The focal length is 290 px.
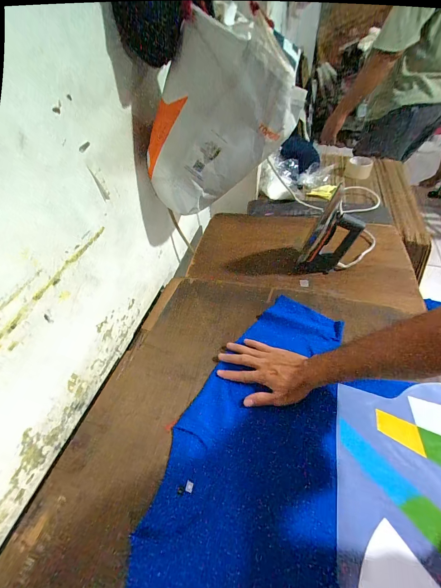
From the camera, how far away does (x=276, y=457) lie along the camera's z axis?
0.461m

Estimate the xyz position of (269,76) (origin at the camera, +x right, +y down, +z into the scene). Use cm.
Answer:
(7.1, -31.9, 42.3)

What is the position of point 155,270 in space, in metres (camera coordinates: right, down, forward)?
(-0.164, -0.059, 0.723)

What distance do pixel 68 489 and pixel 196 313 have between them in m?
0.396

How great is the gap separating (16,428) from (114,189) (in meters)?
0.403

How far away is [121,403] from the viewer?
1.758 ft

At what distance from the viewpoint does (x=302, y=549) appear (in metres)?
0.389

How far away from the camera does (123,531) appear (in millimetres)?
402

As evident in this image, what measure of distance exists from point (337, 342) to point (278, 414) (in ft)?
0.678

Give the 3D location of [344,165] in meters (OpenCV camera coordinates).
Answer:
(0.464, -0.477, 1.076)

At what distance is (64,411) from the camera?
1.614 feet

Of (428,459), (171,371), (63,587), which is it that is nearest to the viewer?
(63,587)

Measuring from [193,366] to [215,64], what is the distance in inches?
21.05

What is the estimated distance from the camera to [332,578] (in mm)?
366

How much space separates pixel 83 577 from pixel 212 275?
58.8cm

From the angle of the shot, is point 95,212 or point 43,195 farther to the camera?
point 95,212

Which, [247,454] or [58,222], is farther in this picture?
[247,454]

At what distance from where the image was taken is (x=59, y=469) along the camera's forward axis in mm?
462

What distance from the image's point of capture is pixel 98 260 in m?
0.505

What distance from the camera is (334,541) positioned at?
1.278 feet

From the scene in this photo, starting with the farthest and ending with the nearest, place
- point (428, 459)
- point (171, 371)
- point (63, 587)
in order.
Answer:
point (171, 371) > point (428, 459) > point (63, 587)

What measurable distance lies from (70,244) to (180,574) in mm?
479

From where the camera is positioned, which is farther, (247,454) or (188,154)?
(188,154)
